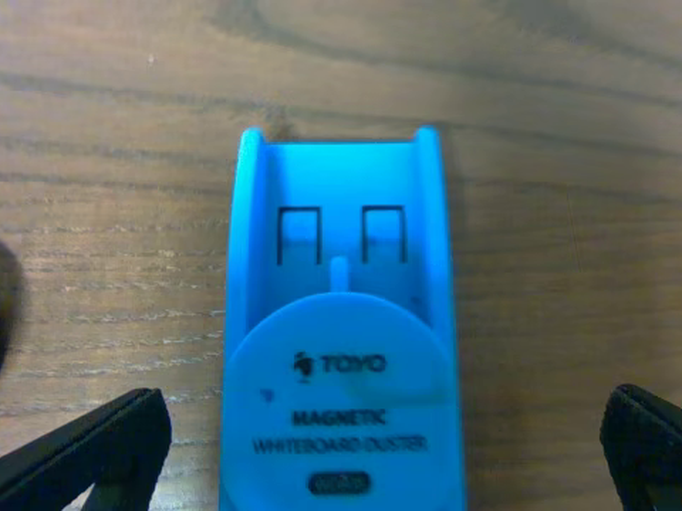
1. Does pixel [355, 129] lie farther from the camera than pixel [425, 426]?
Yes
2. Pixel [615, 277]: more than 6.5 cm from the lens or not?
Yes
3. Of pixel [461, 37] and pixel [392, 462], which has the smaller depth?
pixel [392, 462]
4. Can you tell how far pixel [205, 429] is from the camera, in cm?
12.4
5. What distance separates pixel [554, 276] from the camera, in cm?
12.9
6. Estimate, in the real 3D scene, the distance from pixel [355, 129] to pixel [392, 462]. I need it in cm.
9.4
